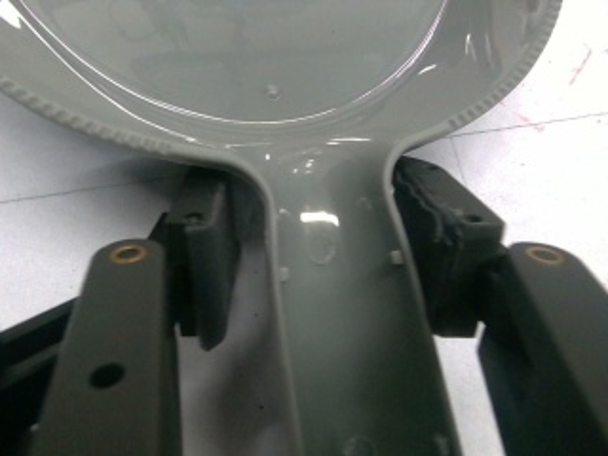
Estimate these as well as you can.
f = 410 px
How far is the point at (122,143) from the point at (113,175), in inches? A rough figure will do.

Estimated: 1 inch.

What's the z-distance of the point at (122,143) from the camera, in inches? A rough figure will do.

It's about 3 inches away.

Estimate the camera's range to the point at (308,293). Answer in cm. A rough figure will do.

That's 9 centimeters.

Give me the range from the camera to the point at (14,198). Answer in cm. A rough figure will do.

Looks like 10 centimeters.

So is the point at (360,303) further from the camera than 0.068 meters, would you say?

Yep

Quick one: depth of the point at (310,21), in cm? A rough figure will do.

13 centimeters or so.

